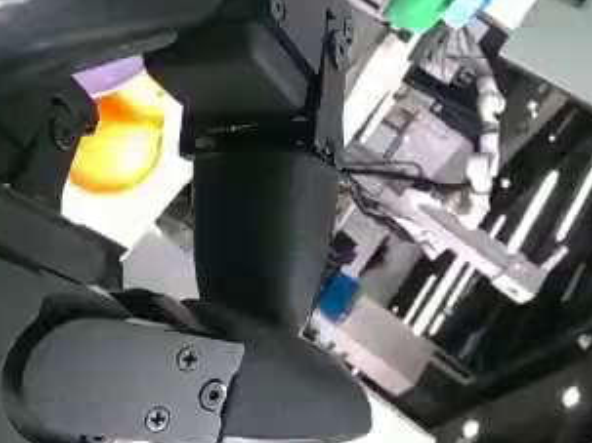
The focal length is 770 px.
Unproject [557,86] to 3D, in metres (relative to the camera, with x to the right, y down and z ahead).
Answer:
(0.445, -0.231, 1.348)

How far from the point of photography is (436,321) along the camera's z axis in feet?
17.083

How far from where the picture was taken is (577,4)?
1.421m

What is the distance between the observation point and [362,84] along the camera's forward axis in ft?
4.259

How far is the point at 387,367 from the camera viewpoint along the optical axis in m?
5.086

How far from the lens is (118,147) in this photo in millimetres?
438

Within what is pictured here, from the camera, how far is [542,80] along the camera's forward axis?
4.459 feet

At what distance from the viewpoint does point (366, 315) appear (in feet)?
16.910

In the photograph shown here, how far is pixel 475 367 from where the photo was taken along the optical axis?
5.177 metres

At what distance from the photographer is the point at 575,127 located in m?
4.585
